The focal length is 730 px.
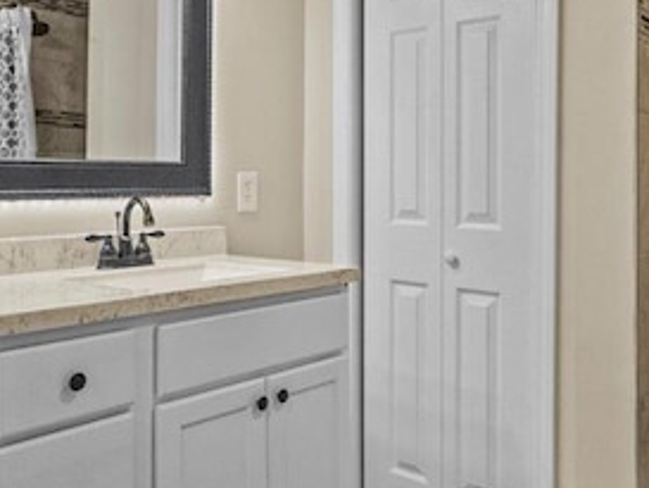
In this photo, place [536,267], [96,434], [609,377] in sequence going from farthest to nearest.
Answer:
[536,267] > [609,377] > [96,434]

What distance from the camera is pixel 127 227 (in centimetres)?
196

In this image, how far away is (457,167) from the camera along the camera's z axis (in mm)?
2209

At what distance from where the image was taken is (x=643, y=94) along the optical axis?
162 cm

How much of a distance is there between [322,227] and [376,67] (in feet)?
1.87

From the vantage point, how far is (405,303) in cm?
238

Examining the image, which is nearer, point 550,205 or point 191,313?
point 191,313

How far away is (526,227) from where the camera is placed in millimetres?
2073

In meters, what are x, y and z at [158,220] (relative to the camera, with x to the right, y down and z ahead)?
(-0.48, -0.07, 2.14)

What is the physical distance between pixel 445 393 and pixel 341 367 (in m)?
0.53

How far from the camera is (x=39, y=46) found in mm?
1835

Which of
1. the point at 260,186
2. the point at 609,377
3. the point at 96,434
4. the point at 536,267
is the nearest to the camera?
the point at 96,434

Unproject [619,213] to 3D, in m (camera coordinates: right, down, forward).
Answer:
(0.67, -0.07, 1.64)

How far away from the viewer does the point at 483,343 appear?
2.19m

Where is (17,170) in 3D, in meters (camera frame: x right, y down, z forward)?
(-0.75, -0.18, 1.81)

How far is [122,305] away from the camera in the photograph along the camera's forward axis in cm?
140

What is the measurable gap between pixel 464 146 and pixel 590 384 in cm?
79

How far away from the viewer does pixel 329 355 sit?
188 cm

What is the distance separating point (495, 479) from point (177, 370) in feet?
3.71

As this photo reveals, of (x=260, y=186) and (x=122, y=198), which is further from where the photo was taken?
(x=260, y=186)

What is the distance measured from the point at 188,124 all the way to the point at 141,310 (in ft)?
2.92

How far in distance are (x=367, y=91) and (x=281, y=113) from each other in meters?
0.30
